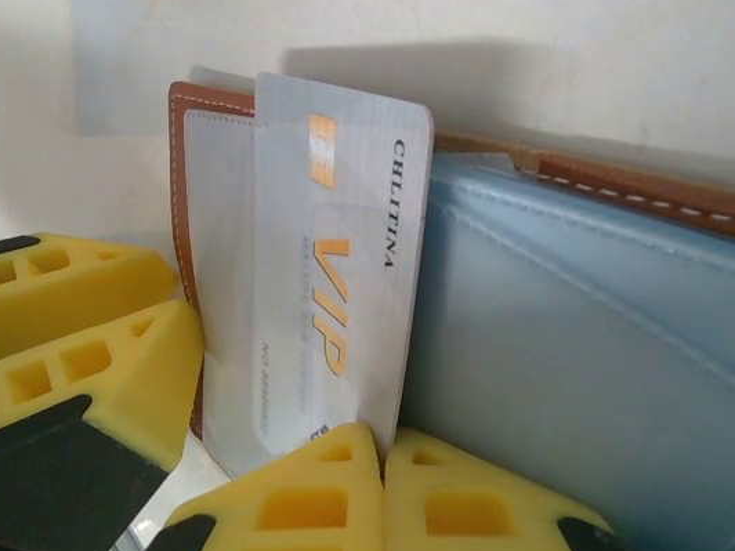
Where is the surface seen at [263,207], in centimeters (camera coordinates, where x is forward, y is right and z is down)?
(10.7, -2.0, -1.3)

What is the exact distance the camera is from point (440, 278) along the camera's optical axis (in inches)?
3.09

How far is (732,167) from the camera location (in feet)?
0.180

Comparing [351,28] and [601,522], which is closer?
[601,522]

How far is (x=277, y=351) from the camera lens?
0.381 feet

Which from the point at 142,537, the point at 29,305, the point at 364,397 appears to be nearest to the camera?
the point at 364,397

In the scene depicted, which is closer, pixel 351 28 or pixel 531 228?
pixel 531 228

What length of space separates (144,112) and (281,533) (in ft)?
0.446

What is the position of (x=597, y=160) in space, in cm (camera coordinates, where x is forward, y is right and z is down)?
(6.5, 2.8, -1.4)

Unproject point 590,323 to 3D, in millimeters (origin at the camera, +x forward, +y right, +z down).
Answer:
(64, 26, 6)

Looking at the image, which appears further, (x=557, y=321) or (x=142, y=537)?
(x=142, y=537)

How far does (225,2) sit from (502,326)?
94 millimetres

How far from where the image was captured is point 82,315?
0.153 meters

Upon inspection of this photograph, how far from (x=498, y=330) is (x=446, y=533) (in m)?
0.028

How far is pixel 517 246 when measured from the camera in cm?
6.8

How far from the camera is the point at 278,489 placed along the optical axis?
0.071 metres

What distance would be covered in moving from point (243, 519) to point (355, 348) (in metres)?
0.033

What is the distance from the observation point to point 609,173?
6.3 centimetres

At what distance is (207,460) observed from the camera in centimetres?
17.6

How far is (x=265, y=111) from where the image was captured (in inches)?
3.85

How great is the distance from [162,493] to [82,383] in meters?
0.115

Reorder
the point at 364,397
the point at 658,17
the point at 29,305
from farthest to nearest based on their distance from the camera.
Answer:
the point at 29,305
the point at 364,397
the point at 658,17

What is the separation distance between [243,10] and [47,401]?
92mm
